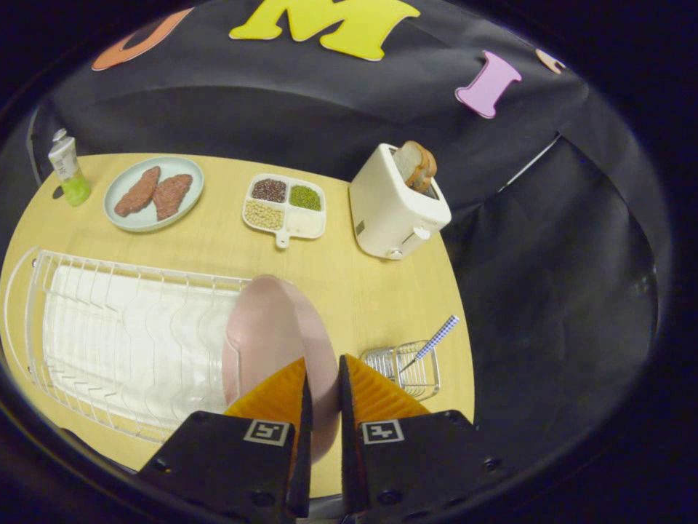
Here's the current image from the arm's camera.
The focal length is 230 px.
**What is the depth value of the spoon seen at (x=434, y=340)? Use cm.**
~28.8 cm

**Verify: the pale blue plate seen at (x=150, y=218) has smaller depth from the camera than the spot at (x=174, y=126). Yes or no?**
yes

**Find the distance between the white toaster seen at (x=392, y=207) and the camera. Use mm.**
~376 mm

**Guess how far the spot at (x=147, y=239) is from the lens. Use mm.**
~289 mm

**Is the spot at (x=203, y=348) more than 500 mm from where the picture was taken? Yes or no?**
no

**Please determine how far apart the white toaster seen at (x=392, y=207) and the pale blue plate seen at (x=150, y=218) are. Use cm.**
~43.8 cm

